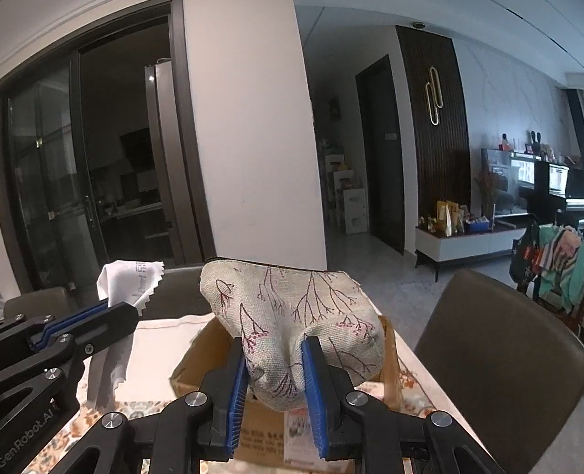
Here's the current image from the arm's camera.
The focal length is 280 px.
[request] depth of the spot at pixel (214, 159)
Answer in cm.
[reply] It's about 132.9 centimeters away.
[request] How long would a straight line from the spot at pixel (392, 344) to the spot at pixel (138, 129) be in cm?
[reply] Just about 370.3 centimeters.
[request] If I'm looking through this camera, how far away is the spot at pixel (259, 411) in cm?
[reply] I'd say 21.8 centimeters.
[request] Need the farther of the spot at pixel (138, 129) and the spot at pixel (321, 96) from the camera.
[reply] The spot at pixel (321, 96) is the more distant one.
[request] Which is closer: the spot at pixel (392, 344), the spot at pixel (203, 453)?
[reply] The spot at pixel (203, 453) is the nearer one.
